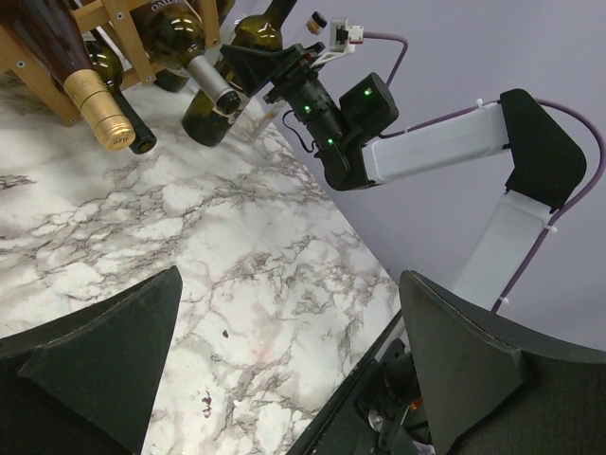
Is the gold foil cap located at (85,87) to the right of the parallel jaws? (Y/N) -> N.
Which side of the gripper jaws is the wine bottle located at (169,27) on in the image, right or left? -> Left.
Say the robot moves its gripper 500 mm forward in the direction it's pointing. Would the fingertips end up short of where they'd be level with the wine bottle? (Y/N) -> N.
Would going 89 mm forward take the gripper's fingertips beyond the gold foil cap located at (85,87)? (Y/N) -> N.
